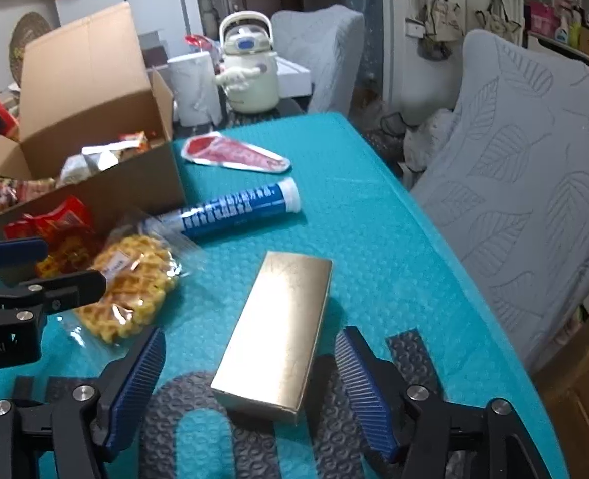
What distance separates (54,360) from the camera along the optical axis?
16.8cm

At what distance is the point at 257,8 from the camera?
9.627 feet

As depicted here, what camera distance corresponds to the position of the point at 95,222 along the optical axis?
0.23 meters

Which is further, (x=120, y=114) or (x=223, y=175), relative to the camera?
(x=120, y=114)

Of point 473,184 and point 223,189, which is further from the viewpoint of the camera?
point 473,184

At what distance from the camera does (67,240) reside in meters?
0.21

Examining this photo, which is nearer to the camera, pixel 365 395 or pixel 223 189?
pixel 365 395

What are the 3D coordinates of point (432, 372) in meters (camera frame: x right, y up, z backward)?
(0.089, -0.081, -0.167)

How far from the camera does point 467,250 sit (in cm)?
46.2

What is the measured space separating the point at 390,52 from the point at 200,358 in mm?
1968

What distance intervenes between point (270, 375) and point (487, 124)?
530 millimetres

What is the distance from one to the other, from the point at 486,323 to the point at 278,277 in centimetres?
15.0

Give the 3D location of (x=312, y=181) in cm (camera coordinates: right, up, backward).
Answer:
(1.9, 6.1, -32.1)

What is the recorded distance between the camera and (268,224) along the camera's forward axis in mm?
278

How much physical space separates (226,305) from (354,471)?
141 mm

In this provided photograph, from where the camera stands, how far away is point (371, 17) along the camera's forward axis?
5.156 feet

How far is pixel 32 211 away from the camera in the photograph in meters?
0.19

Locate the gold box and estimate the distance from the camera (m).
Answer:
[277,335], 0.156 m
